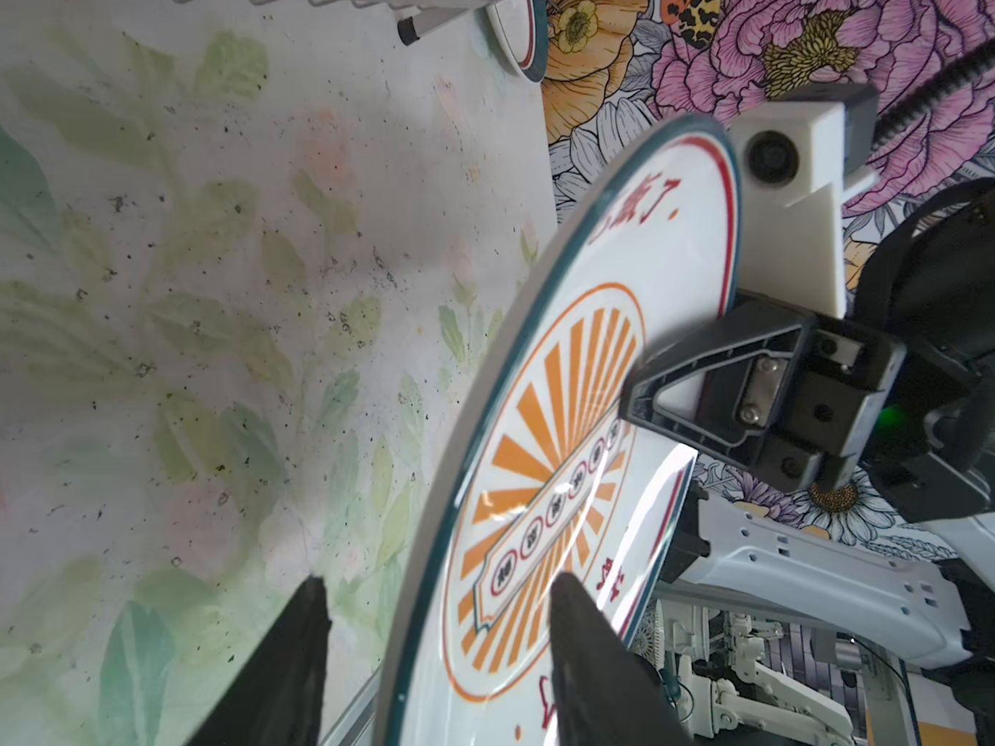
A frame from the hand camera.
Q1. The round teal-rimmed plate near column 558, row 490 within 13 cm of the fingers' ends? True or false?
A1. true

